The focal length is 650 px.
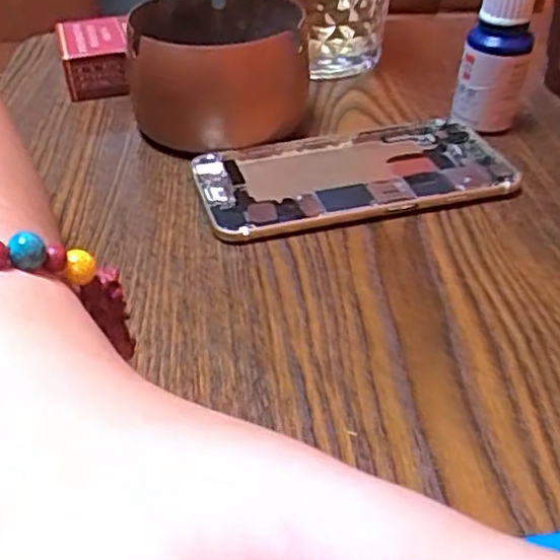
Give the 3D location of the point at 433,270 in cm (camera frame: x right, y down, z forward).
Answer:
(5.8, -0.3, 24.9)

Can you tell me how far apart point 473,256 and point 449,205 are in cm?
3.3

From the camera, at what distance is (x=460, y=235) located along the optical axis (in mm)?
265

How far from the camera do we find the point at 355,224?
0.891 ft

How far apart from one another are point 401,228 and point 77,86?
20.4 centimetres

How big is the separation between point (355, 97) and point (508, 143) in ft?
0.287

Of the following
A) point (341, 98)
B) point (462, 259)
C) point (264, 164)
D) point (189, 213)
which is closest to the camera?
point (462, 259)

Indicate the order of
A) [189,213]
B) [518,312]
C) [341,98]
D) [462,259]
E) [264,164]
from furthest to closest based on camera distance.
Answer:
[341,98] > [264,164] > [189,213] > [462,259] > [518,312]

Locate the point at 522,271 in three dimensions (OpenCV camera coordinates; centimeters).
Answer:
(9.0, -0.3, 24.7)

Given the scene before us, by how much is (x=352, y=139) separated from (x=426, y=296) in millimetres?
114

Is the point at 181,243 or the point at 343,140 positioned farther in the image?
the point at 343,140

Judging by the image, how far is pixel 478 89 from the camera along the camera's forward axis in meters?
0.325

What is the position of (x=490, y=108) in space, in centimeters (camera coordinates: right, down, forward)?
(10.1, -8.1, 33.1)

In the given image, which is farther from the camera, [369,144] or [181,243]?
[369,144]

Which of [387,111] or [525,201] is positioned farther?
[387,111]

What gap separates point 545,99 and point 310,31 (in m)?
0.134

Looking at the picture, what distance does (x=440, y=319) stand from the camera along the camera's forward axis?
0.229 meters

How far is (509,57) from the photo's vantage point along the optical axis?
313 millimetres

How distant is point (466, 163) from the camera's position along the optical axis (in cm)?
30.5

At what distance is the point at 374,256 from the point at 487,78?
0.121 meters

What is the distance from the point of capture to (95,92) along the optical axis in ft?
1.223

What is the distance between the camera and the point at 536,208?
0.285m

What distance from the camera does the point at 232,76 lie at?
32.0 centimetres
